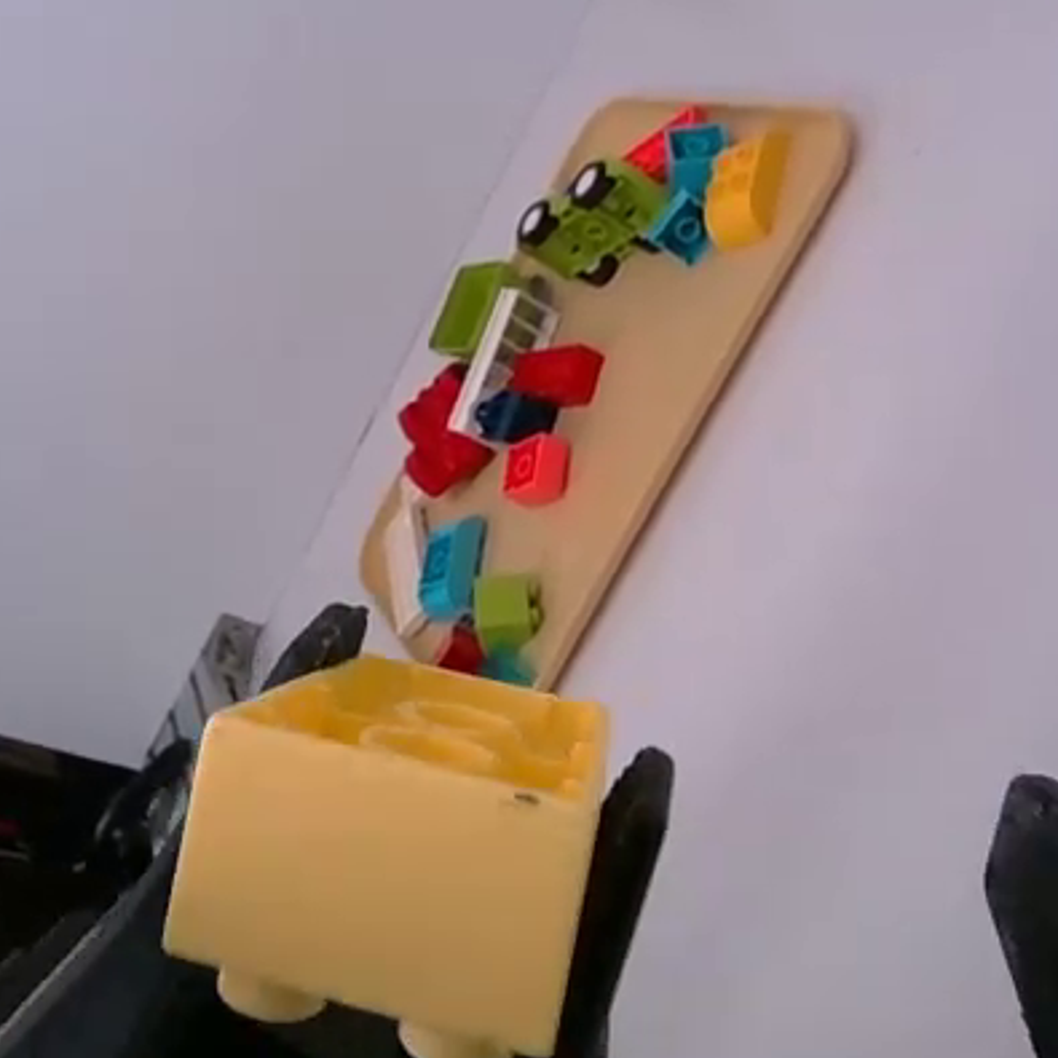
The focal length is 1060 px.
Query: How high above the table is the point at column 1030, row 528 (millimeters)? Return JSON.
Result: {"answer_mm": 0}
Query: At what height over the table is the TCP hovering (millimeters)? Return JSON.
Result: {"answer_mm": 274}
